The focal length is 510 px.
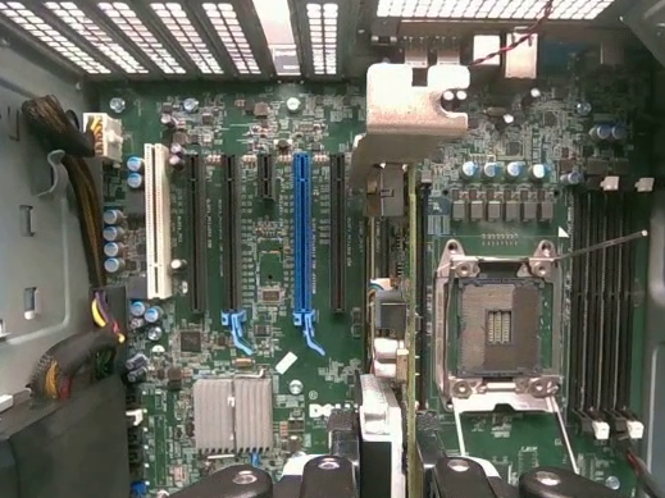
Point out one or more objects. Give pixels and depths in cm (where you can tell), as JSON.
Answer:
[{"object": "green motherboard", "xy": [264, 279], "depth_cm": 29.6}, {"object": "gpu", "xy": [385, 396]}]

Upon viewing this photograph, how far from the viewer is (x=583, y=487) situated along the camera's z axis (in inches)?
3.77

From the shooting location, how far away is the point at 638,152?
29.4 cm

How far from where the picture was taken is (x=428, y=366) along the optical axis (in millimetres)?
294

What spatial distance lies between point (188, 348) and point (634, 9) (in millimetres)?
291

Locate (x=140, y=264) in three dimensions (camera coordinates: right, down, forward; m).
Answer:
(-0.111, 0.009, 0.296)

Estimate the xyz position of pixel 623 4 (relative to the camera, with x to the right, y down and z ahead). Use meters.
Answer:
(0.138, -0.117, 0.238)

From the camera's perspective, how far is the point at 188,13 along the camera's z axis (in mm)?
209

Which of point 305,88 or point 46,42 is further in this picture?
point 305,88

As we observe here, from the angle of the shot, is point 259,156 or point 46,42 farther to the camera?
point 259,156

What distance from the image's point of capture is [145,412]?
29.5 centimetres

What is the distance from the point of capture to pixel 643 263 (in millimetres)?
295

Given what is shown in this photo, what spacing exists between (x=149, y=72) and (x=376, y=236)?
0.151 metres

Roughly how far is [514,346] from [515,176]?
0.100 meters

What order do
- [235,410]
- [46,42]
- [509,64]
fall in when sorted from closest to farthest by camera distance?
[46,42], [509,64], [235,410]

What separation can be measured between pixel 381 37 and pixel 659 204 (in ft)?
0.620

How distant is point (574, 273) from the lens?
293 mm

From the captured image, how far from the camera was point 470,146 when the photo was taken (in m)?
0.295
